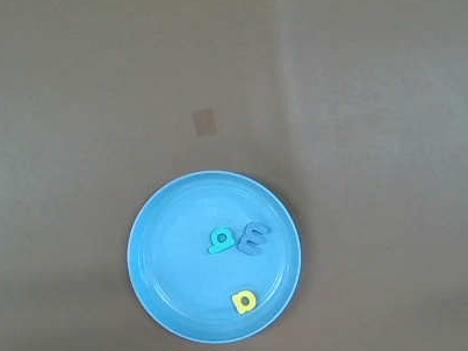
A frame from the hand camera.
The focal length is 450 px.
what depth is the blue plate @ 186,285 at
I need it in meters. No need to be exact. 0.53 meters.
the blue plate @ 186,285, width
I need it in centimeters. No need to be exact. 20 centimeters.
